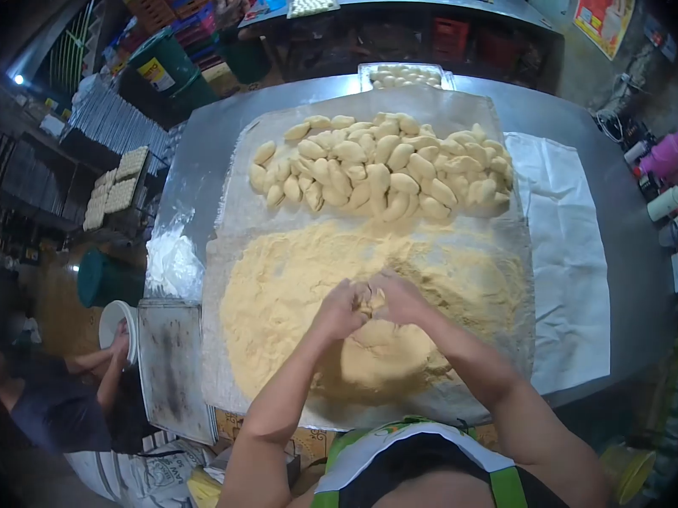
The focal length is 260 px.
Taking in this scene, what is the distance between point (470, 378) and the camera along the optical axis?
14.50 inches

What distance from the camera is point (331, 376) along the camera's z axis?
0.558 meters

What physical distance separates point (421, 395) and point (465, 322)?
0.685ft

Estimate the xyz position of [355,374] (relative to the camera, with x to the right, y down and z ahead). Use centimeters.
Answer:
(3.7, 27.4, 54.8)

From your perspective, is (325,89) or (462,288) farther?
(325,89)

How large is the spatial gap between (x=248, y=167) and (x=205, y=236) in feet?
0.840

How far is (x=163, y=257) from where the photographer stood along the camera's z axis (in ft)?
2.251

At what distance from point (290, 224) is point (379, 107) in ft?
1.495

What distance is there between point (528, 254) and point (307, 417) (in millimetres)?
730

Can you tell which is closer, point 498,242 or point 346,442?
point 346,442

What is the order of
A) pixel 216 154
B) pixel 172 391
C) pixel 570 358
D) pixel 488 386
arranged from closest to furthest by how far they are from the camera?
pixel 488 386 → pixel 570 358 → pixel 172 391 → pixel 216 154

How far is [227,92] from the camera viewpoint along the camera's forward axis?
210.5 cm

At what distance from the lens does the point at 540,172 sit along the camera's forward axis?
62.2 cm

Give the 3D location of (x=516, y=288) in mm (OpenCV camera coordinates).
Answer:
(465, 88, 562)

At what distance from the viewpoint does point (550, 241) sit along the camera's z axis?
563mm

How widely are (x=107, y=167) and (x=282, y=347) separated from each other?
186.7 cm

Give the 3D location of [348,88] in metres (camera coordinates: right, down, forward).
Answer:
(0.034, -0.610, 0.821)

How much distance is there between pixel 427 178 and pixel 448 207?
0.094 meters

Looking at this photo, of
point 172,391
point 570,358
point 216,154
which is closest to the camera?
point 570,358

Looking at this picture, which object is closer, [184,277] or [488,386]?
[488,386]

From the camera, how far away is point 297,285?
25.37 inches

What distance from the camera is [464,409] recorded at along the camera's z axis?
50.5 cm

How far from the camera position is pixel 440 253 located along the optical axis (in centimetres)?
62.2
